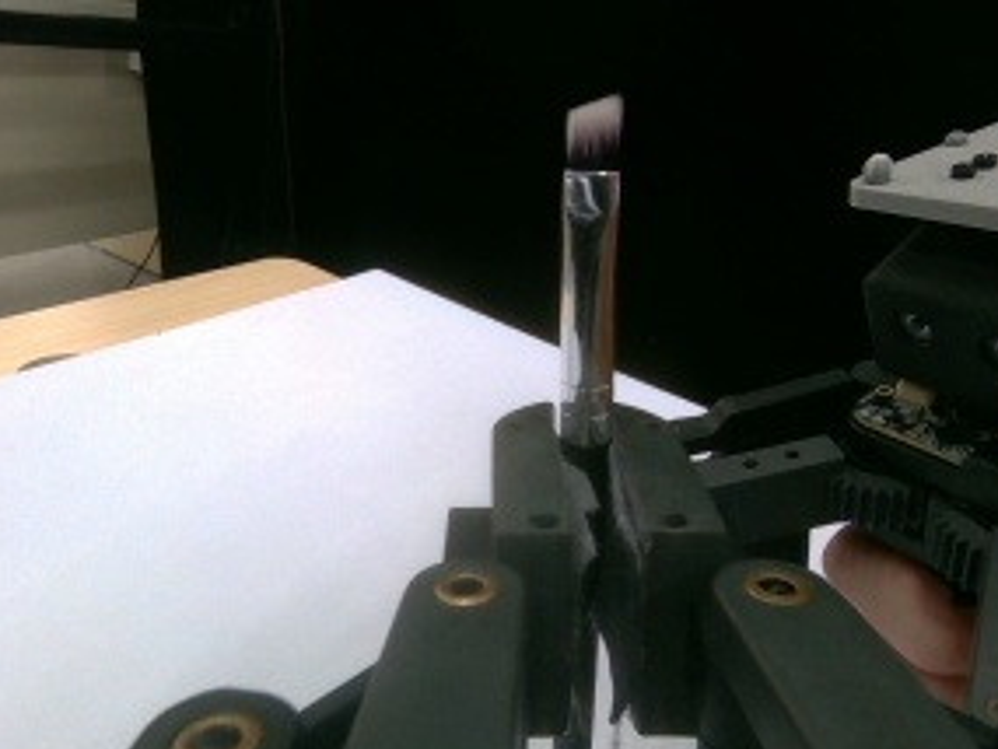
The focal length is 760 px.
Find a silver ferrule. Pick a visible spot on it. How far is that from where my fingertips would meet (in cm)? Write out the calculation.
Where the fingertips would meet: pixel (570, 470), depth ≈ 11.4 cm
Silver ferrule: pixel (590, 187), depth ≈ 8.8 cm
Ahead = object depth − fingertip depth = 8.8 − 11.4 = -2.6 cm
Right of the fingertips ≈ 0.0 cm
Down from the fingertips ≈ -3.4 cm
Straight-line distance = √(ahead² + right² + down²) = √((-2.6)² + 0.0² + (-3.4)²) = 4.3 cm
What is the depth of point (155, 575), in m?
0.290
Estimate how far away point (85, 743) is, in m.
0.227
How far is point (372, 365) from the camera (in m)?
0.469
